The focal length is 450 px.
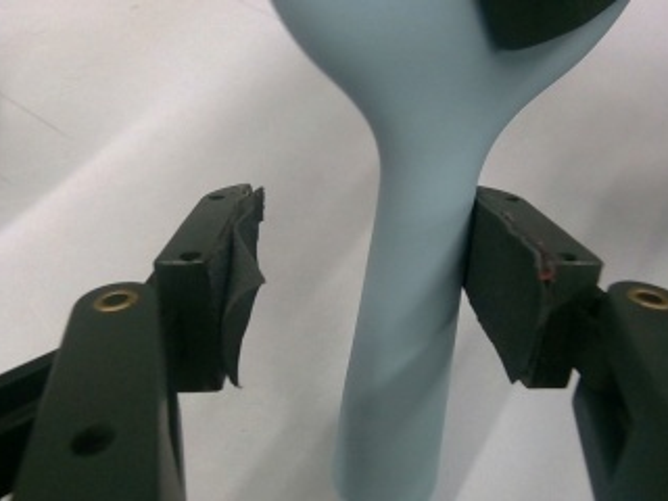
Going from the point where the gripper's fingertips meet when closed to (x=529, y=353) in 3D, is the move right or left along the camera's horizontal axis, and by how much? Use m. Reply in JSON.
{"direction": "right", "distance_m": 0.029}

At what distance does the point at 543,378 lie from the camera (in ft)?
0.268

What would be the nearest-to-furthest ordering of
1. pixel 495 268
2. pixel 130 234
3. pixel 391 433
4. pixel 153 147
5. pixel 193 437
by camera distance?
pixel 495 268 → pixel 391 433 → pixel 193 437 → pixel 130 234 → pixel 153 147

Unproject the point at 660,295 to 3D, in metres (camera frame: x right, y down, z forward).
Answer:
(0.053, 0.007, 0.073)

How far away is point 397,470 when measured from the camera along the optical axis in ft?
0.392

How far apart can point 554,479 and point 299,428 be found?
0.283 ft

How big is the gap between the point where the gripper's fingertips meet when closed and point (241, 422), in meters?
0.085

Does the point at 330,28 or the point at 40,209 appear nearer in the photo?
the point at 330,28

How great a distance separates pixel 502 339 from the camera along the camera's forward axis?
88 mm

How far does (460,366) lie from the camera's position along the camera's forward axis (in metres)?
0.165

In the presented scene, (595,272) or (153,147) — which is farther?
(153,147)

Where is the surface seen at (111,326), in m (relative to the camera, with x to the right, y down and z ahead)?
(-0.033, 0.011, 0.067)

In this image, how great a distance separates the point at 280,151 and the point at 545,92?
140 mm

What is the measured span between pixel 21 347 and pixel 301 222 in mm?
112

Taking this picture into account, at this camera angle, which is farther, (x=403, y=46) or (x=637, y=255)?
(x=637, y=255)

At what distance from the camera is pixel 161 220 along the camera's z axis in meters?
0.187

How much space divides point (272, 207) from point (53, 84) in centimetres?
12.8

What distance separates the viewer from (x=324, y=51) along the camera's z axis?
76 millimetres

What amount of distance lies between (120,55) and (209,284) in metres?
0.204

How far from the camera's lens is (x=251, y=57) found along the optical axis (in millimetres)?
232

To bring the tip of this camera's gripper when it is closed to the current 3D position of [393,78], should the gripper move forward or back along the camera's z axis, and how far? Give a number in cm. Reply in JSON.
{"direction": "back", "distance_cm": 3.0}

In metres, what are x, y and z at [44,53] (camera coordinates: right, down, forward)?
(-0.145, -0.099, 0.227)

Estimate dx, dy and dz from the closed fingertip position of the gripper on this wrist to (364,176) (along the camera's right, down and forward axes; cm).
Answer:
(0.8, -2.8, 9.4)

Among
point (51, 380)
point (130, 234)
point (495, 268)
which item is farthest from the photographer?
point (130, 234)

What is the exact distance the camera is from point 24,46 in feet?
0.748

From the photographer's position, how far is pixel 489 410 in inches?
6.23

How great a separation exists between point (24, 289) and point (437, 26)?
0.570 ft
